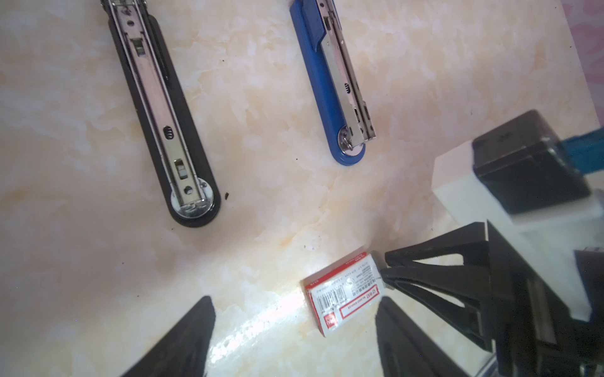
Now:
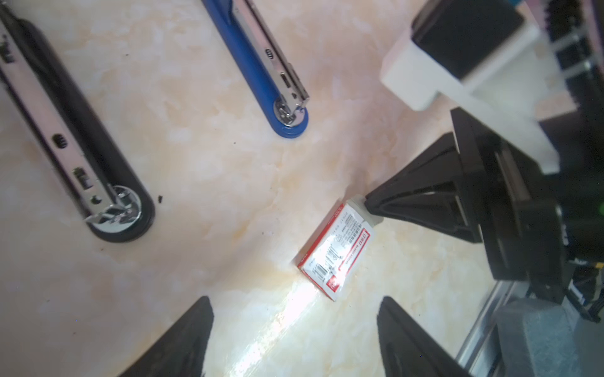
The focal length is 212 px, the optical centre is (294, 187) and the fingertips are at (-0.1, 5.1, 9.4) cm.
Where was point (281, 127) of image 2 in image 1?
[339, 153]
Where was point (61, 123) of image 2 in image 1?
[171, 117]
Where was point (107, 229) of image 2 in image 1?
[182, 213]
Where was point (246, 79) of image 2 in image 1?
[317, 103]
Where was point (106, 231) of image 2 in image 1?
[180, 214]
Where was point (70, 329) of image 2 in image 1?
[135, 292]
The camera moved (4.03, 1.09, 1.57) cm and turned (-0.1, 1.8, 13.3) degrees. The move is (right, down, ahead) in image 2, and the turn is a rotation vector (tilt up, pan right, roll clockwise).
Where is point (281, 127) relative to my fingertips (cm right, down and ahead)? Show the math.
Match in image 1: (339, 153)
Lens distortion: small
Without the rotation = (339, 153) rotated by (0.1, -1.8, -13.3) degrees = (323, 144)
Parallax in x = 323 - 281 = 42 px
Pixels from centre = 323 - 294 = 29 px
Depth = (focal length × move right - pixels from centre × move ahead) / parallax = (212 × 4.03 - 29 × 1.57) / 42 = (854.36 - 45.53) / 42 = 808.83 / 42 = 19.3 cm
Right of the camera ≈ -1.2 cm
Down from the camera ≈ -5.2 cm
Offset = (right, down, depth) - fingertips = (-1.2, -5.2, 19.3) - (-0.1, 5.1, 9.4) = (-1.1, -10.3, 9.9) cm
Would the fingertips close on that exact spot? no
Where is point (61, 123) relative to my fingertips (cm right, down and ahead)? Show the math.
Match in image 1: (171, 117)
Lens distortion: small
Without the rotation = (171, 117) rotated by (0.1, -1.8, -13.3) degrees = (149, 147)
Parallax in x = 149 - 61 = 88 px
Pixels from centre = 149 - 294 = -145 px
Depth = (focal length × move right - pixels from centre × move ahead) / parallax = (212 × 4.03 - (-145) × 1.57) / 88 = (854.36 - (-227.65)) / 88 = 1082.01 / 88 = 12.3 cm
Right of the camera ≈ -13.6 cm
Down from the camera ≈ -3.5 cm
Offset = (right, down, depth) - fingertips = (-13.6, -3.5, 12.3) - (-0.1, 5.1, 9.4) = (-13.5, -8.6, 2.9) cm
Would the fingertips close on that exact spot? no
